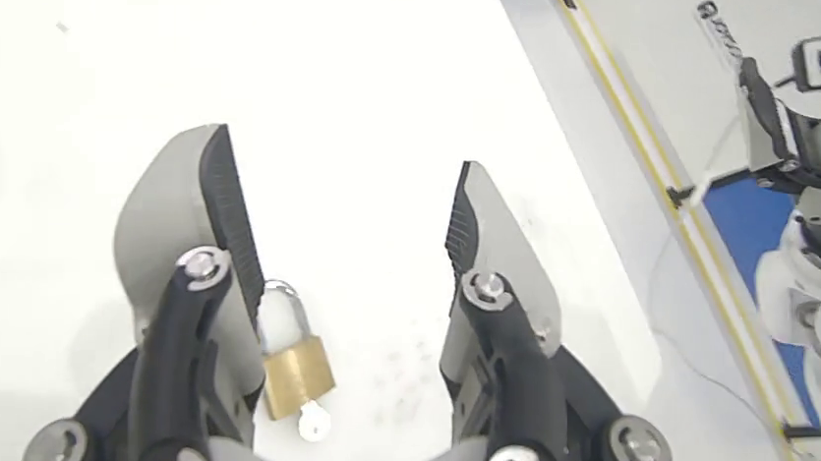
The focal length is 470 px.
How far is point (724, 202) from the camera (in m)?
2.645
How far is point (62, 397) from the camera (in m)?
0.211
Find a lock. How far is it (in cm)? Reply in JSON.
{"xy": [297, 377], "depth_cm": 27.5}
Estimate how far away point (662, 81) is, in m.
2.709
